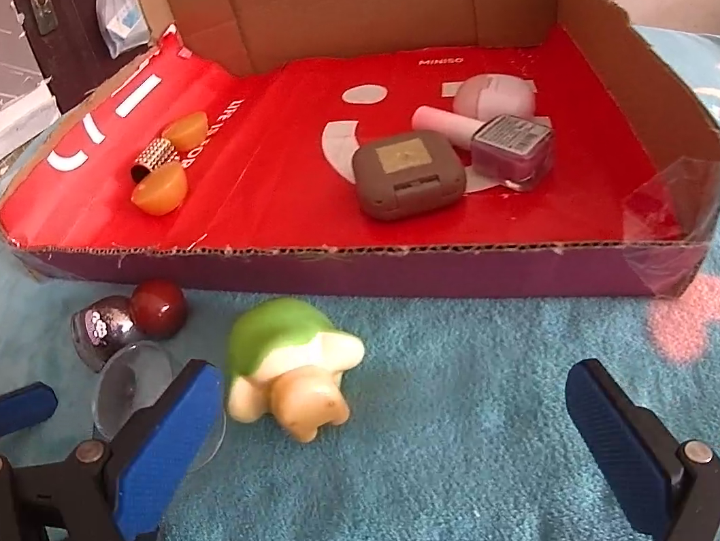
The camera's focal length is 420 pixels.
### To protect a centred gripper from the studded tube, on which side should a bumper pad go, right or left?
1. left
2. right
1.

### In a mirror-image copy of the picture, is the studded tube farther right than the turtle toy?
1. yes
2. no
1.

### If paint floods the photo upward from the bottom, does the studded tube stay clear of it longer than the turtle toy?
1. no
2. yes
2.

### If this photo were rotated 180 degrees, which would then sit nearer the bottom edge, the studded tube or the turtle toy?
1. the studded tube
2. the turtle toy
1.

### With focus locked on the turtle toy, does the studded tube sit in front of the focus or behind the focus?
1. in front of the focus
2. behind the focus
2.

